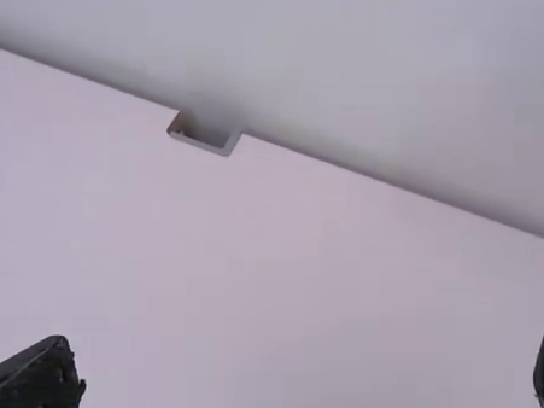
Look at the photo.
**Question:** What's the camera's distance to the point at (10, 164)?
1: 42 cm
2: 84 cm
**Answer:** 1: 42 cm

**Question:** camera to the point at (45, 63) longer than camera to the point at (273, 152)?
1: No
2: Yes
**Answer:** 2: Yes

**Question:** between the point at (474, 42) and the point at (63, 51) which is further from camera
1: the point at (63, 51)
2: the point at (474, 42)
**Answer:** 1: the point at (63, 51)

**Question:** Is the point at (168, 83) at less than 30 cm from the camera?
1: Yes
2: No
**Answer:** 2: No

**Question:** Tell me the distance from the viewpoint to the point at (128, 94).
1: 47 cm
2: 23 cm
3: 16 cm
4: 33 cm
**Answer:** 1: 47 cm

